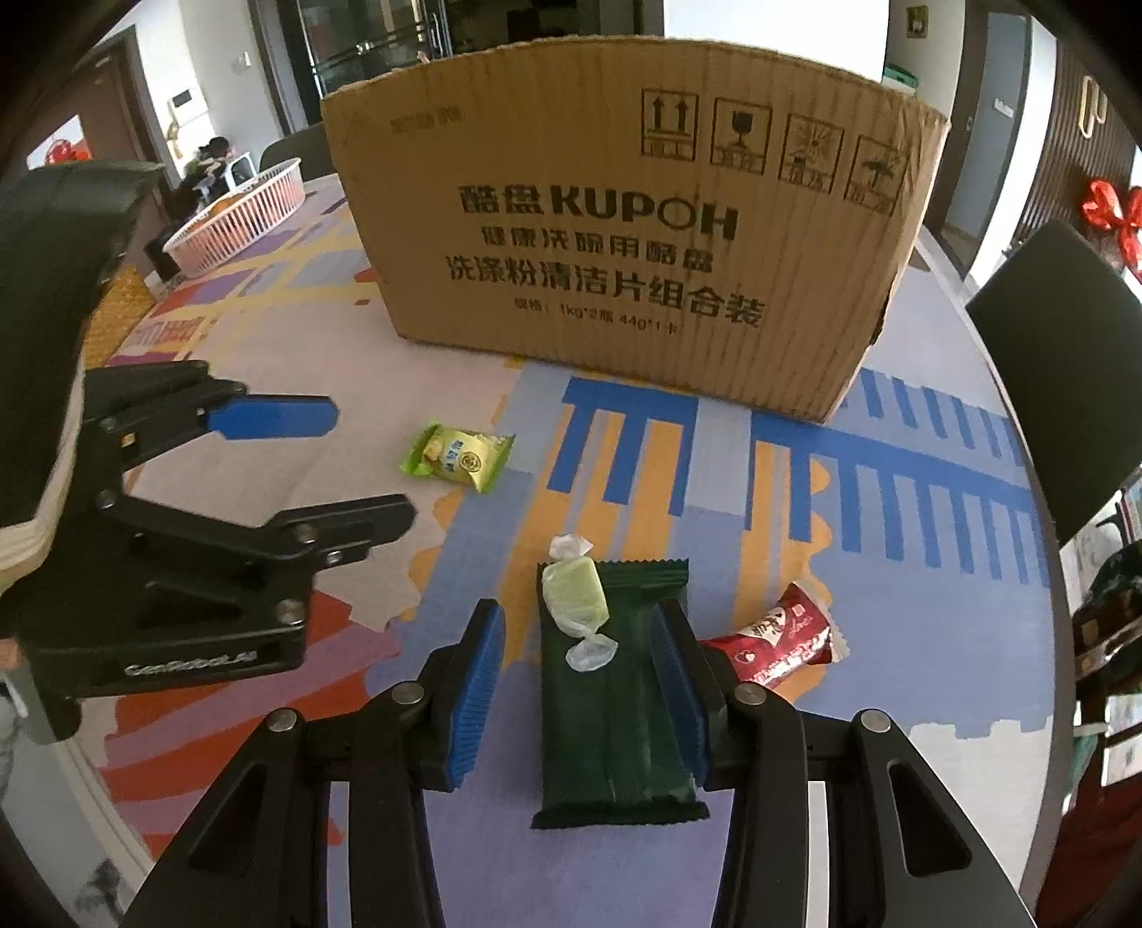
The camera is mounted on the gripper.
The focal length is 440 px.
Scanning this photo from bottom to top, which of the dark green packet near (612, 765) or the yellow-green packet near (470, 459) do you reach last?
The yellow-green packet.
Which half of a non-mirrored copy of this photo contains the red packet near (799, 632), right or left?
Right.
Is the strip of image to the left of the red packet near (799, 632) narrower than the strip to its right?
No.
With y measured upward from the image's bottom edge, which of the yellow-green packet near (470, 459) or the dark green packet near (612, 765) comes first when sorting by y descending?
The yellow-green packet.
